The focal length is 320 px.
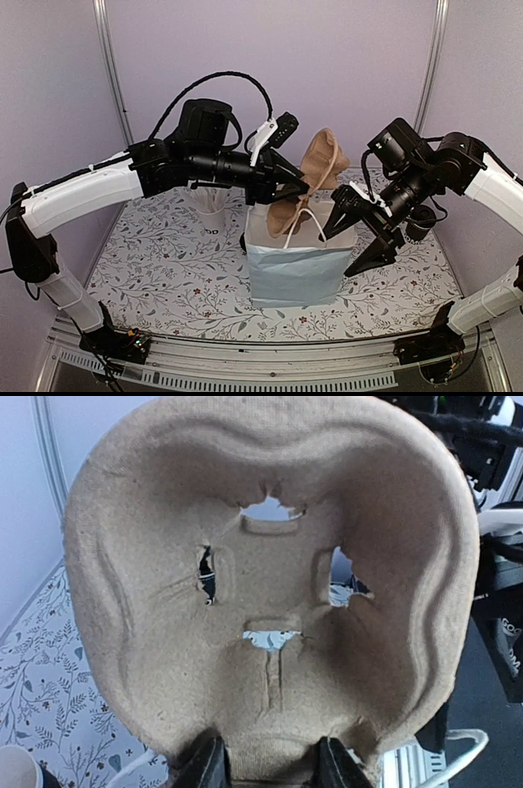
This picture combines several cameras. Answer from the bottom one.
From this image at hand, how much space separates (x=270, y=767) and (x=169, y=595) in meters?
0.06

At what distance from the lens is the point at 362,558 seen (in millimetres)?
92

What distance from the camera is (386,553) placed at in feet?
0.27

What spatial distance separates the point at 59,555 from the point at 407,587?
0.86 m

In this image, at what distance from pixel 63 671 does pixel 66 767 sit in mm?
178

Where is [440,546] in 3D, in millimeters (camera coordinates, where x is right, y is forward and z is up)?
(43, 68, 11)

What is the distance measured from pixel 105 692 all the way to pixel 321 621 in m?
0.07

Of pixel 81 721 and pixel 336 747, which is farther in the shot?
pixel 81 721

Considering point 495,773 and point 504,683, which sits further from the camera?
point 495,773

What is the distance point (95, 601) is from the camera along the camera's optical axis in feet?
0.23

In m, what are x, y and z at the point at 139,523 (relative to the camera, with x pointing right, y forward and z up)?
(-0.031, 0.075, 0.017)

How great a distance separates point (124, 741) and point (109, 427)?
59.5cm

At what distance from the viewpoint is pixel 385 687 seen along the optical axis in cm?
9.0

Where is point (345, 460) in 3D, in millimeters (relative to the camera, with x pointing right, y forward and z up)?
(19, 67, 30)

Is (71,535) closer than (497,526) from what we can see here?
Yes

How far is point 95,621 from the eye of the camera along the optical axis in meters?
0.07

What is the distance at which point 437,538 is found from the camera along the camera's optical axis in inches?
2.67

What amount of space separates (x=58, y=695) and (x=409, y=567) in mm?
561

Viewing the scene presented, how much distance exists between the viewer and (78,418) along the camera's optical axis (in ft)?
1.78

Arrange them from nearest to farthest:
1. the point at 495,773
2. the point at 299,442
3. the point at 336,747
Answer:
the point at 299,442 → the point at 336,747 → the point at 495,773

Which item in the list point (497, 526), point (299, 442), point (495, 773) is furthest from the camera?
point (495, 773)

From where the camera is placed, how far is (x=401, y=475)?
0.216 feet

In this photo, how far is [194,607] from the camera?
102mm
